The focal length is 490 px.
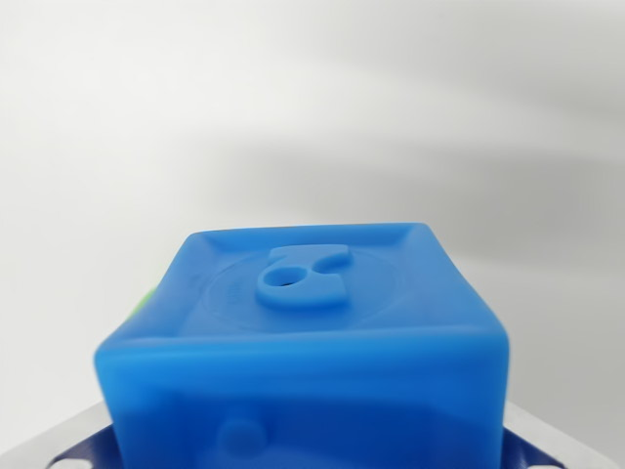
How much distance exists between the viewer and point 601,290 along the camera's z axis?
29.1cm

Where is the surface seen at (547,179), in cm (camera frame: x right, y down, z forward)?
(12.4, -3.1, 27.3)

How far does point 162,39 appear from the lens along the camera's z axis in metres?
0.254

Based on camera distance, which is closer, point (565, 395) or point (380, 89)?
point (380, 89)

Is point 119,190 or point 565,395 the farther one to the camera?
point 565,395

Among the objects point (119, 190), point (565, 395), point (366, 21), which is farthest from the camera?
point (565, 395)

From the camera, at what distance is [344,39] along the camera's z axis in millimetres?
253

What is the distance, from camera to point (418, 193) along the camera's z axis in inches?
10.85

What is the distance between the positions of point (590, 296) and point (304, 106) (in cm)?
19.9

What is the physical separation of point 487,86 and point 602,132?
0.067 meters

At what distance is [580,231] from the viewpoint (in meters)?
0.281

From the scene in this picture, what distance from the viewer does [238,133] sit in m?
0.267

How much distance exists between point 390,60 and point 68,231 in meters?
0.201

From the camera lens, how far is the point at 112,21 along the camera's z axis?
0.252 m

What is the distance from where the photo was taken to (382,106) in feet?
0.861

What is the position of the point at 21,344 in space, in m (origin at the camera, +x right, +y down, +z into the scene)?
(-0.182, 0.066, 0.304)

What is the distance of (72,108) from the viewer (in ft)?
0.866

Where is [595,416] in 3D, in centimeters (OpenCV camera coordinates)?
(17.4, 11.4, 31.5)

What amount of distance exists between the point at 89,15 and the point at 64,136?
64mm

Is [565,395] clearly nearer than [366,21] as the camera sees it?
No

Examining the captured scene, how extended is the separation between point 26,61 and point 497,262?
10.90 inches

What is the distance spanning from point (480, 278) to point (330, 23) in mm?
164

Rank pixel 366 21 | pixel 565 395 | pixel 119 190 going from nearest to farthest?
pixel 366 21
pixel 119 190
pixel 565 395
